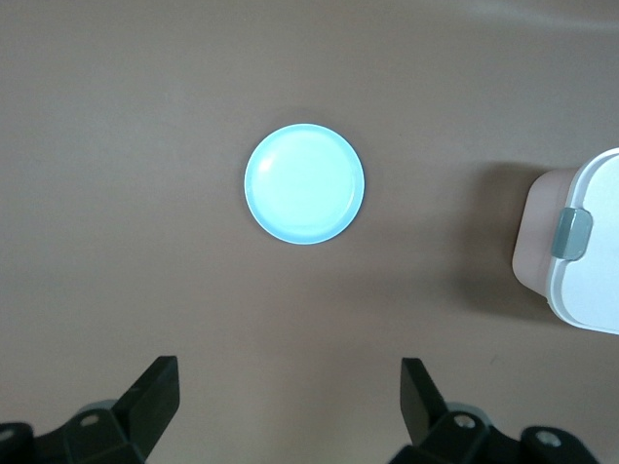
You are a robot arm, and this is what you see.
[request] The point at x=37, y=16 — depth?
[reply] That's 22.2 in.
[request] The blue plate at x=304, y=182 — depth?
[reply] That's 23.6 in.
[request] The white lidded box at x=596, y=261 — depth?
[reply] That's 18.6 in.
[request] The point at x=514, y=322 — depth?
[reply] That's 25.4 in.
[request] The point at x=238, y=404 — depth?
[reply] That's 25.7 in.
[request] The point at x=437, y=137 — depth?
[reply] That's 23.7 in.
